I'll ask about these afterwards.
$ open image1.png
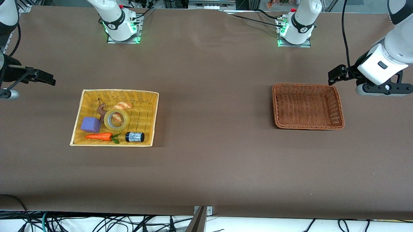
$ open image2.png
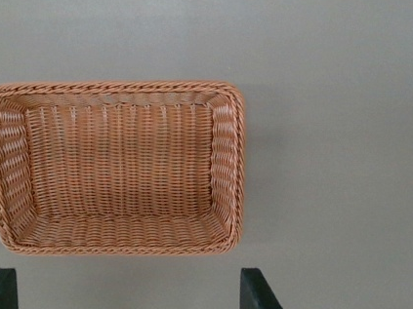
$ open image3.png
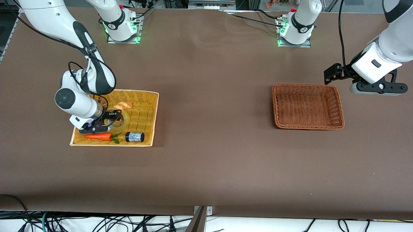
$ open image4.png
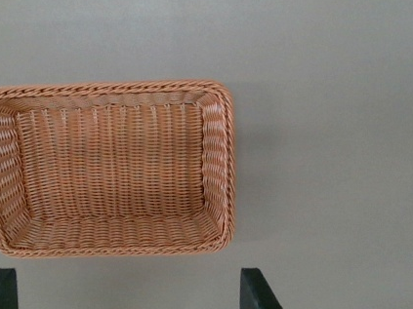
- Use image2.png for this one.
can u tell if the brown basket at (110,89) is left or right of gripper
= left
